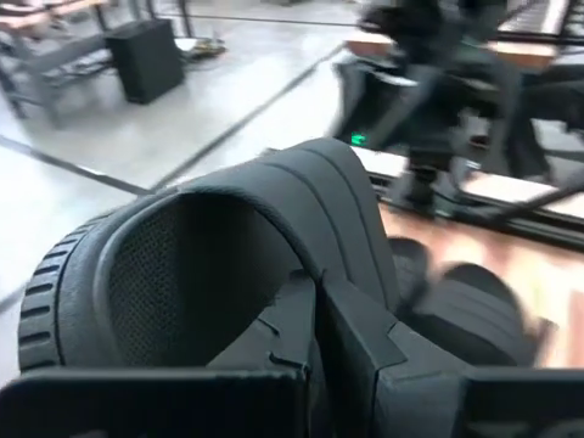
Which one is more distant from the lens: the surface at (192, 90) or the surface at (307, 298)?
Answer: the surface at (192, 90)
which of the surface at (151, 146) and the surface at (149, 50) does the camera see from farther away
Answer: the surface at (149, 50)
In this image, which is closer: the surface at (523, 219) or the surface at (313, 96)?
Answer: the surface at (523, 219)
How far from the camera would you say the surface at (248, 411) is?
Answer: 0.03 metres
